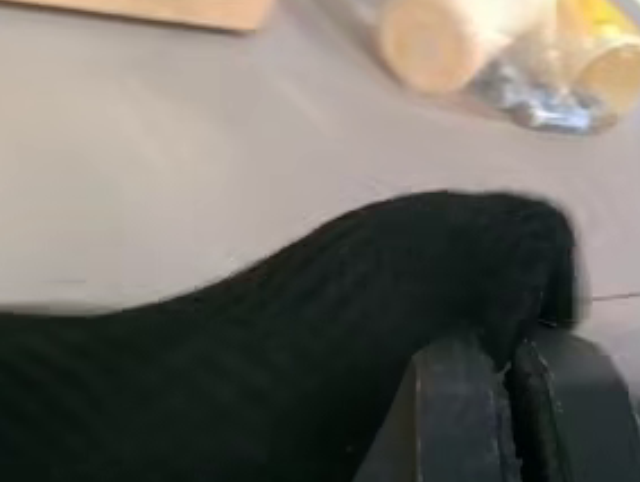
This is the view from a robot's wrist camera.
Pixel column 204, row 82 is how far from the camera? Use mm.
334 mm.
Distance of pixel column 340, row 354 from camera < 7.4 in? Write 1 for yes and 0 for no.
1
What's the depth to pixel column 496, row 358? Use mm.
95 mm.
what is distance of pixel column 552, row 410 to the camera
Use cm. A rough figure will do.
7 cm.
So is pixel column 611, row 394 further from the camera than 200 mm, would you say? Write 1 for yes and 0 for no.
0
